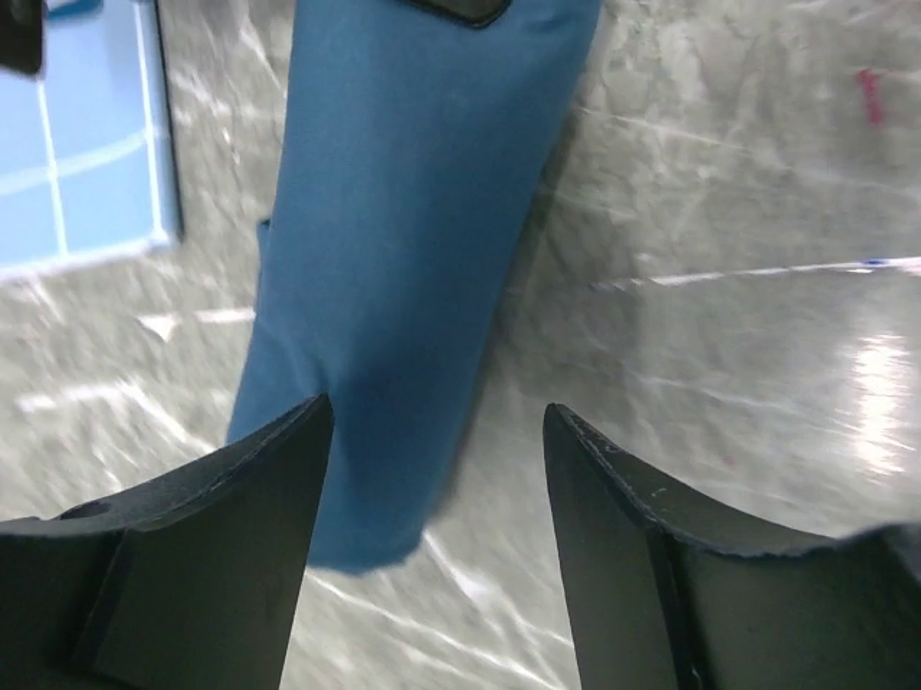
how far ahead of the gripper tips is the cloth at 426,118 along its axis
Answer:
About 0.061 m
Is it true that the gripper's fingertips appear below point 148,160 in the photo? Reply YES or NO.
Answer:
YES
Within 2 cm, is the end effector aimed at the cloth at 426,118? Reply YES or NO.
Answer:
NO
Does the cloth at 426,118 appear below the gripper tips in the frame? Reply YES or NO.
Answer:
NO
